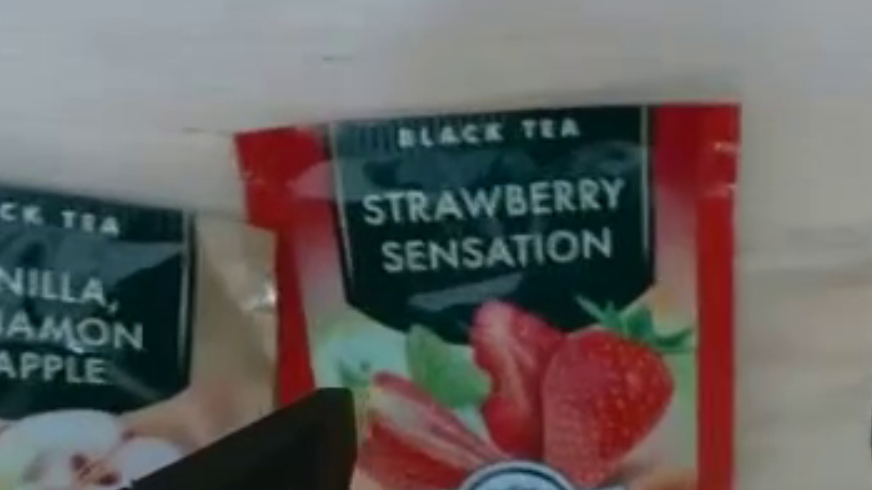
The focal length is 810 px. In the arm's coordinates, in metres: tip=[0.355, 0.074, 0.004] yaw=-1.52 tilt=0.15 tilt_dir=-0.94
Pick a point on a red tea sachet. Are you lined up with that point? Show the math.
Red tea sachet: pixel (505, 243)
Spot straight below the gripper: (610, 401)
Gap right in the image ≈ -0.014 m
Gap up in the image ≈ 0.024 m
Image right, in the arm's axes = (cos(yaw), sin(yaw)) = (cos(-1.52), sin(-1.52)) = (0.051, -0.999)
Image up, in the arm's axes = (-sin(yaw), cos(yaw)) = (0.999, 0.051)
Move = gap right · image right + gap up · image up = -0.014 · (0.051, -0.999) + 0.024 · (0.999, 0.051) = (0.023, 0.015) m
New position = tip + move = (0.355, 0.074) + (0.023, 0.015) = (0.378, 0.089) m
Length of the move = √(0.023² + 0.015²) = 0.027 m
Lined up (within 0.02 m)? 0.027 ≥ 0.02, so no
